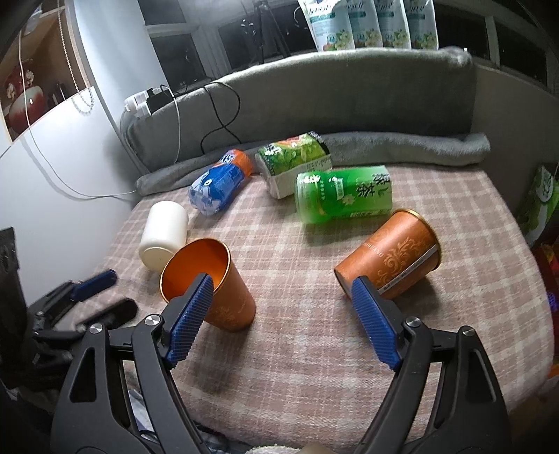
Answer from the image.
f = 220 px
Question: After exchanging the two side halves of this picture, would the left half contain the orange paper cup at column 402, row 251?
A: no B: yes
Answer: B

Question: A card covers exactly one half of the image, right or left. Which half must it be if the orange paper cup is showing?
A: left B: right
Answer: A

